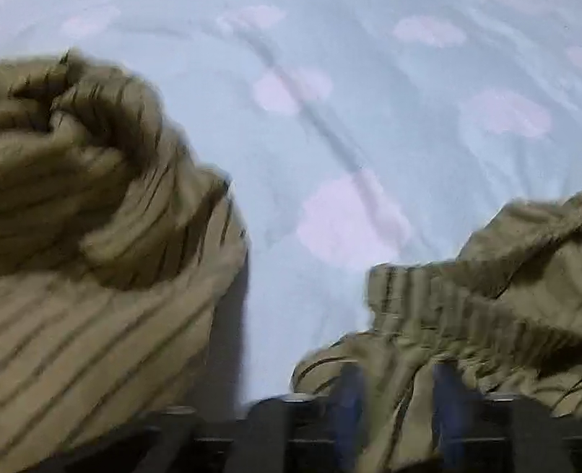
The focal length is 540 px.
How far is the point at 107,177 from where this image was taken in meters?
0.267

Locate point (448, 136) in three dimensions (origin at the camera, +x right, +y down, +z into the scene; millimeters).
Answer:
(111, -72, 369)

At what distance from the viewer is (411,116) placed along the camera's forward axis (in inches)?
15.21

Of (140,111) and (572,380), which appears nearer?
(572,380)

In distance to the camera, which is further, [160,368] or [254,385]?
[254,385]

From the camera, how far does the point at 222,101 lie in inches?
16.03

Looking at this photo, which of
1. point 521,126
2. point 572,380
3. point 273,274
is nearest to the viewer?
point 572,380

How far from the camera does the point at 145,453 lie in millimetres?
86

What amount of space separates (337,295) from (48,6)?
0.561 metres

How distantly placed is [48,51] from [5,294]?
39.4 centimetres

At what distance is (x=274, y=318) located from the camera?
0.902 ft

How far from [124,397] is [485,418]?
0.122 metres

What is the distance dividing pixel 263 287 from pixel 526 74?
0.316m

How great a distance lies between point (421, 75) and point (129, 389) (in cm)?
35.4

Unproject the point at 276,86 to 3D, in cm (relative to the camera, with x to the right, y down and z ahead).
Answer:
(-1.4, -11.9, 41.9)

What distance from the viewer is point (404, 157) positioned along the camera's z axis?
1.163ft

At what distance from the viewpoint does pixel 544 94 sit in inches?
16.14

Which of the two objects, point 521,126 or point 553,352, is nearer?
point 553,352

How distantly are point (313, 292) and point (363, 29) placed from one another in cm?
31.1

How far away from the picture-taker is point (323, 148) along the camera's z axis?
1.189 feet

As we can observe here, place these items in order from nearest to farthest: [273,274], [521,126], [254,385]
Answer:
1. [254,385]
2. [273,274]
3. [521,126]

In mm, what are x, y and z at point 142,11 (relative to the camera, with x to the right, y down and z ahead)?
(-173, -242, 544)
